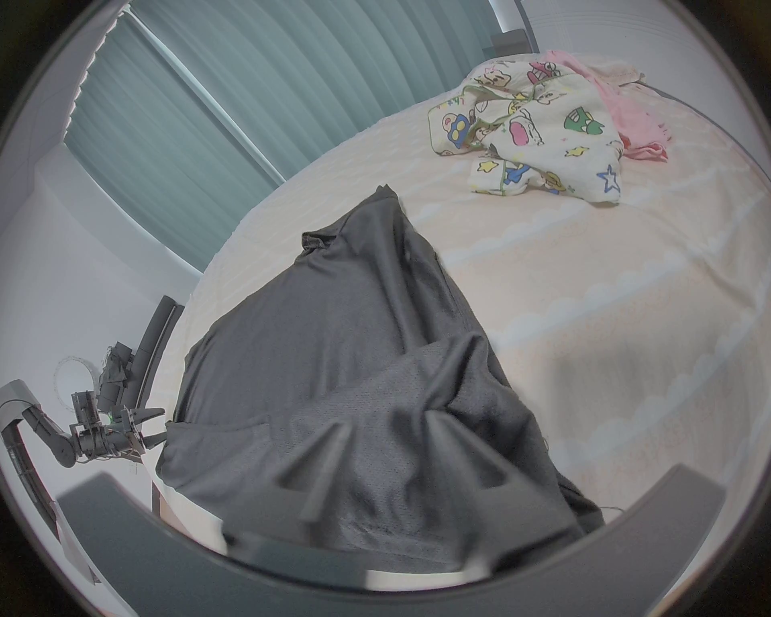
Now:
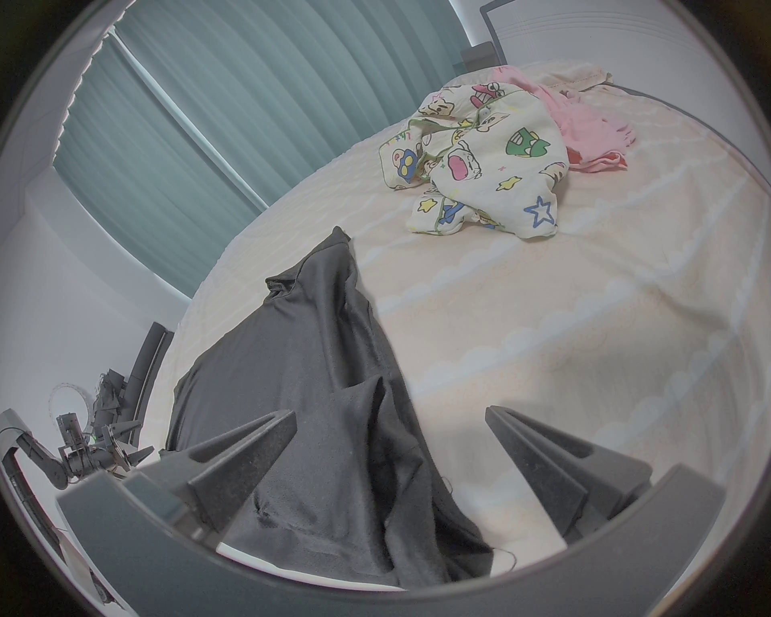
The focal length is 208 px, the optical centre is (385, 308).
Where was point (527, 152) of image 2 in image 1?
[583, 129]
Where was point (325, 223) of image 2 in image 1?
[360, 187]
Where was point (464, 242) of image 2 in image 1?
[532, 202]
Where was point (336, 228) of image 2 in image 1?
[380, 187]
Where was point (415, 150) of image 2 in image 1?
[467, 115]
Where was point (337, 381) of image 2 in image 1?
[409, 333]
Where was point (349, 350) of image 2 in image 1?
[418, 299]
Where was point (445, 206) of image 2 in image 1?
[507, 168]
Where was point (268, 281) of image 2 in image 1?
[304, 236]
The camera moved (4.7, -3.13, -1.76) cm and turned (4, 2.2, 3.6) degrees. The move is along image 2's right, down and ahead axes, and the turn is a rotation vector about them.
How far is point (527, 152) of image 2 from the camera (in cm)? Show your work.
Same point in image 1: (583, 129)
Lens distortion: too large to triangulate
Depth by eye ≈ 16.1 cm
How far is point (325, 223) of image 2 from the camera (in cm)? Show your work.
Same point in image 1: (360, 187)
Lens distortion: too large to triangulate
Depth by eye ≈ 38.0 cm
